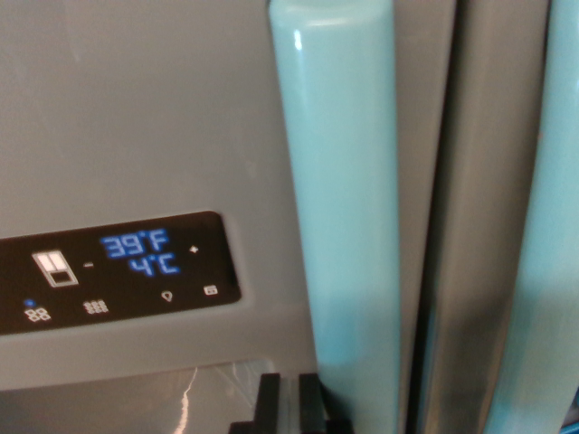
Is the point at [368, 71] nearer the camera than the point at [375, 265], or is it the reverse?
The point at [368, 71]
How far does the point at [359, 16] sit from the point at [411, 254] in inches?
Approx. 2.8 inches
Range to the point at [359, 16] in inches?
Approx. 3.7 inches
Range to the point at [337, 52] in inches?
Approx. 3.8 inches
What is the distance between the camera and the point at [346, 227] in inches?
Approx. 4.5 inches
distance from camera to the point at [456, 152] in inches?
Approx. 5.0 inches
